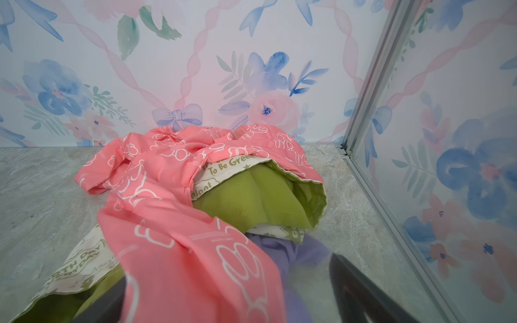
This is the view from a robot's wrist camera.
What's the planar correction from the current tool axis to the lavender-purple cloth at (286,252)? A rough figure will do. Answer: 6 cm to the right, 15 cm down
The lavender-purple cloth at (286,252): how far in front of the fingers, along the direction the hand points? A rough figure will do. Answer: 12 cm
